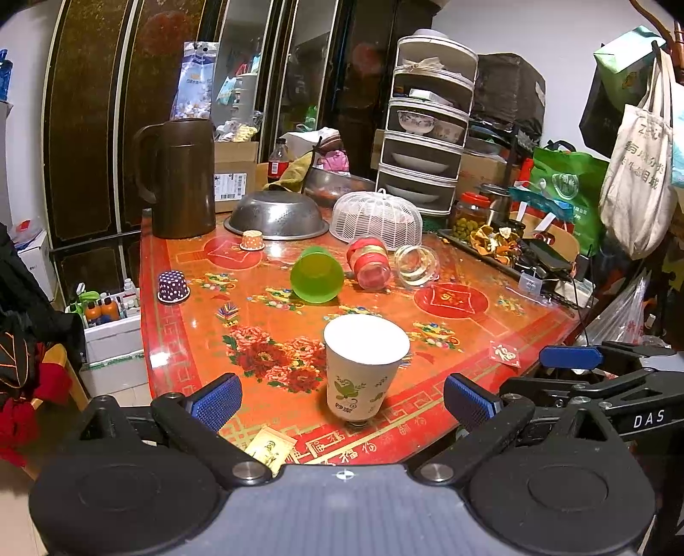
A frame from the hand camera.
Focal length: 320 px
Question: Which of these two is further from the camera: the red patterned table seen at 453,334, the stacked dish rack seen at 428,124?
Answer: The farther one is the stacked dish rack.

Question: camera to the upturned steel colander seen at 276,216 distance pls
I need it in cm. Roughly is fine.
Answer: That's 66 cm.

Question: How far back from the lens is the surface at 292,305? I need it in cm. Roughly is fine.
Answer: It's roughly 44 cm from the lens.

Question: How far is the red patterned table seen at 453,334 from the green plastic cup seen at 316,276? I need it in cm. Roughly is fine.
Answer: My estimate is 21 cm.

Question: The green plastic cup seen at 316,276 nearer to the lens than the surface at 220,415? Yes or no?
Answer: No.

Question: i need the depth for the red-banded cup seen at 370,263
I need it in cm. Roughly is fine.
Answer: I'd say 48 cm.

